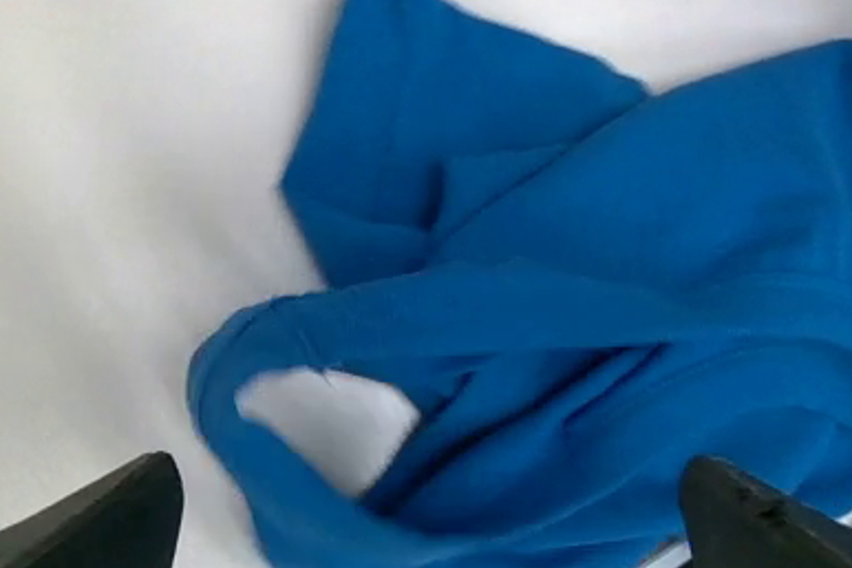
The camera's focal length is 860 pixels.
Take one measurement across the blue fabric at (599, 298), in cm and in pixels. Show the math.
True size ~ 18.7 cm
Edge pixels: (574, 53), (627, 567)
Size in pixels = sqrt((627 - 574)**2 + (567 - 53)**2) = 517 px
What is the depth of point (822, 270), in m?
0.296
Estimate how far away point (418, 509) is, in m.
0.288
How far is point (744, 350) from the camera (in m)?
0.291
